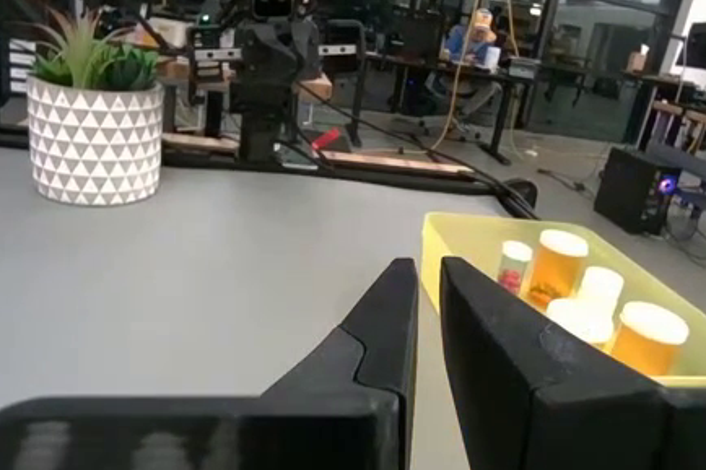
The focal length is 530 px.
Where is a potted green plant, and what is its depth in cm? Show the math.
Pixel: (91, 87)
Edges: (94, 15), (94, 205)
Size in pixels = 205 - 15 = 190 px
Real size ≈ 19.8 cm
Depth = focal length × real size / size in pixels = 530 × 19.8 / 190 = 55.2 cm
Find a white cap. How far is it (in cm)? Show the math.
Pixel: (562, 241)
Edges: (540, 235), (588, 251)
Size in pixels = √((588 - 540)² + (251 - 235)²) = 51 px
Real size ≈ 4.6 cm
Depth = focal length × real size / size in pixels = 530 × 4.6 / 51 = 47.8 cm
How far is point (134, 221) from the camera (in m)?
0.528
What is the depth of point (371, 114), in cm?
490.7
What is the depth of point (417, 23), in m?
4.306
